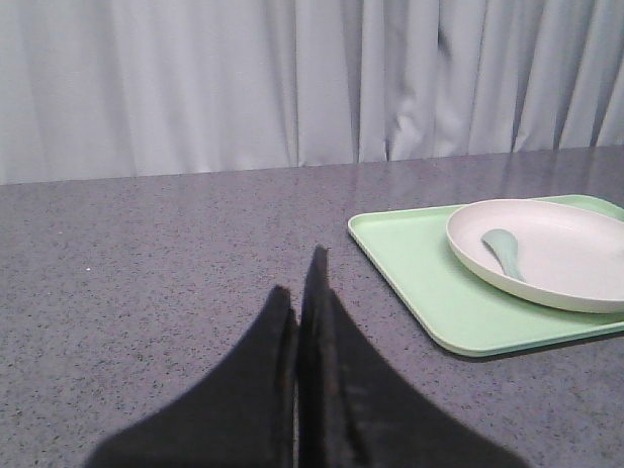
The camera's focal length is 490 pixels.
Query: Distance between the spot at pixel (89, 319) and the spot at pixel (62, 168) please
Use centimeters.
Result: 38.6cm
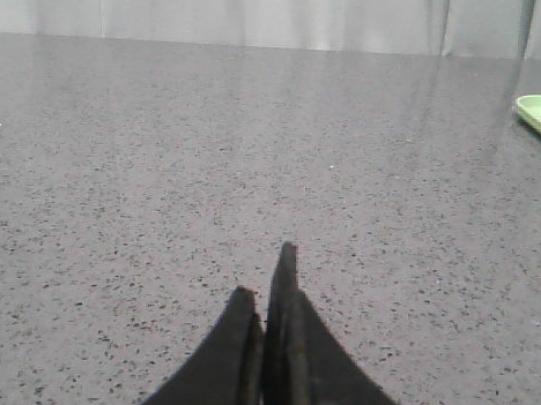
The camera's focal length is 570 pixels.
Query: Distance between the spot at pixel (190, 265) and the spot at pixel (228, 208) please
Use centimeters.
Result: 6.4cm
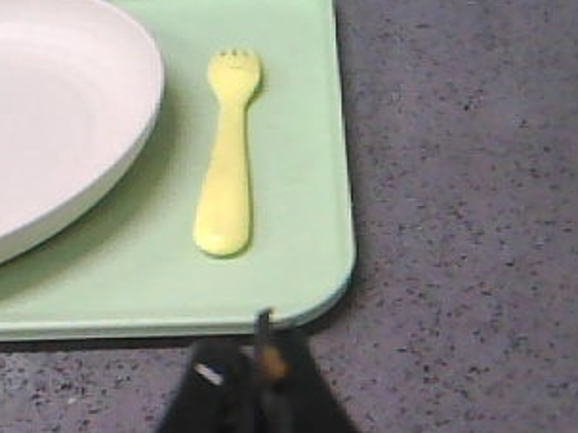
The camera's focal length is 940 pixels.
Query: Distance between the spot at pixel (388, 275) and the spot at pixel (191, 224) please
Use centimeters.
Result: 8.2cm
